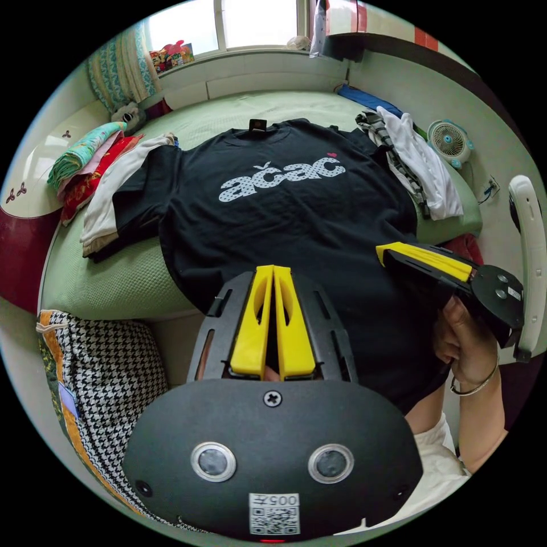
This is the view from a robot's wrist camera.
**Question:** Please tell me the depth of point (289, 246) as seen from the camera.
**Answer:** The camera is 26.8 cm from point (289, 246).

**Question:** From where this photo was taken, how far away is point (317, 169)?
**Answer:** It's 32.7 cm away.

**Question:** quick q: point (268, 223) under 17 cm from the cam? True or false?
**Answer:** False.

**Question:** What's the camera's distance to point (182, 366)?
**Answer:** Estimated at 63.1 cm.

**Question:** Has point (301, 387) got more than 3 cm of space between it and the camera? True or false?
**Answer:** True.

